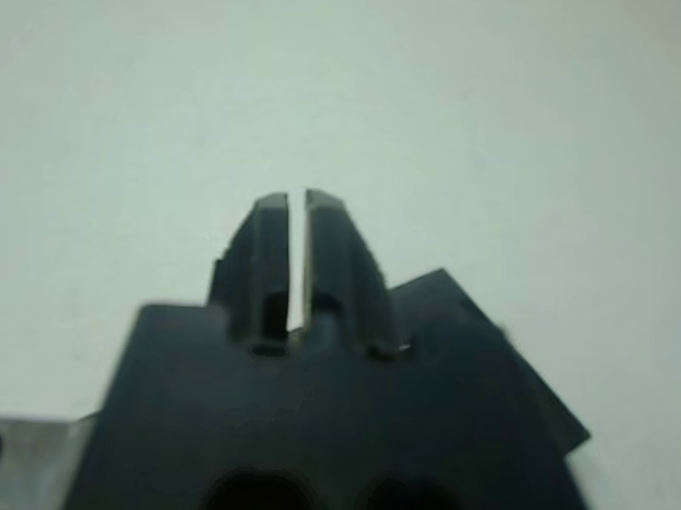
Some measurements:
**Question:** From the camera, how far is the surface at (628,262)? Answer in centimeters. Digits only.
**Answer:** 17.3

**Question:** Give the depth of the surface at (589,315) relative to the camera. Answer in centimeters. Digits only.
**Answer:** 15.4

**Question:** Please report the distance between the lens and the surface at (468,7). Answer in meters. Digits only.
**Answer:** 0.341

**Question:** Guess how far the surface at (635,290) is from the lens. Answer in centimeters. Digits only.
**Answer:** 16.5

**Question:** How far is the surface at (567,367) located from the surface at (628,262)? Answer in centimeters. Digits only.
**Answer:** 6.1

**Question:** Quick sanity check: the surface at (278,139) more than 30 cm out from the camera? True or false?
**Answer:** False

